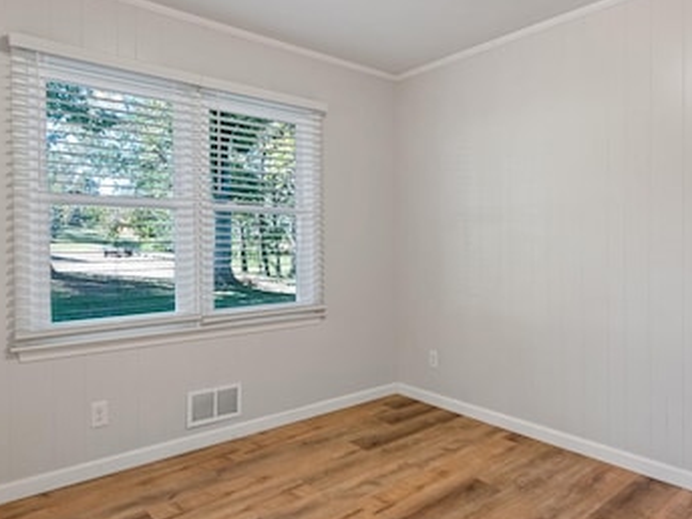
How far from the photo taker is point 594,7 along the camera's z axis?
2749 millimetres

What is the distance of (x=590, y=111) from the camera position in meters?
2.81

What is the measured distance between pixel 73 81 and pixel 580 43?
271cm

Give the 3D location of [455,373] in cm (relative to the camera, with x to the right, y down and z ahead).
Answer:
(81, 82, 376)

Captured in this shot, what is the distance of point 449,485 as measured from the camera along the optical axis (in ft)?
8.72

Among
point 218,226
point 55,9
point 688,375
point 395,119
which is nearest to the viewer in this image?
point 688,375

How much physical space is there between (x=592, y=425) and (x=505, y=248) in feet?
3.89

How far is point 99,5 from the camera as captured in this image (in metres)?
2.97

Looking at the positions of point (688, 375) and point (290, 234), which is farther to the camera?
point (290, 234)

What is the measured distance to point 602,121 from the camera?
275 cm

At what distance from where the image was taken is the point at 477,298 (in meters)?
3.58

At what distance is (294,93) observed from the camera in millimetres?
3659

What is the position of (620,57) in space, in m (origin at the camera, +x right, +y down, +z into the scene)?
(1.48, -1.08, 2.64)

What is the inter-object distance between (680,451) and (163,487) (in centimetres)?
260

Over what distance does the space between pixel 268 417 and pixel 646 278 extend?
2.46 m

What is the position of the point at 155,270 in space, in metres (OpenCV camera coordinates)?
(-1.04, 0.06, 3.23)

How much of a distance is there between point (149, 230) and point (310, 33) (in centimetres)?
154

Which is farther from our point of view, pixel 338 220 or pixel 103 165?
pixel 338 220

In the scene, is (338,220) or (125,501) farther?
(338,220)

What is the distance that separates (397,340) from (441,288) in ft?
2.18

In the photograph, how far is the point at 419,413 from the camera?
3.75m

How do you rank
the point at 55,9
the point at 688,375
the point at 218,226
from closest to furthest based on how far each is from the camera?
the point at 688,375 → the point at 55,9 → the point at 218,226

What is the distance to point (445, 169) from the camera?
12.4 ft
